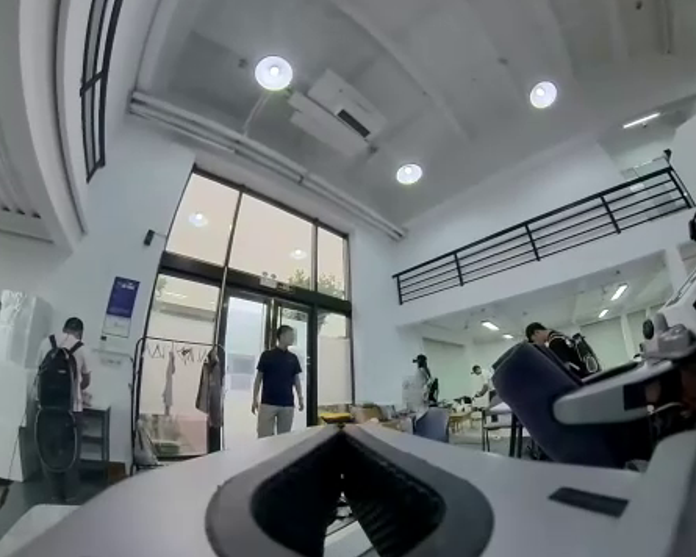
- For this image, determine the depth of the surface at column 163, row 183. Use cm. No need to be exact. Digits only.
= 261
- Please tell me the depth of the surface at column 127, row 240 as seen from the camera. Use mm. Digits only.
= 2104
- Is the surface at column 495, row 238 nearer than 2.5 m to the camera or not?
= Nope
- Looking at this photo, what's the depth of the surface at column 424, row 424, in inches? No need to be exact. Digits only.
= 75
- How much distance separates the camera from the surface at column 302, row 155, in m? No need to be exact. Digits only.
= 4.50
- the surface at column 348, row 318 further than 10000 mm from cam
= Nope
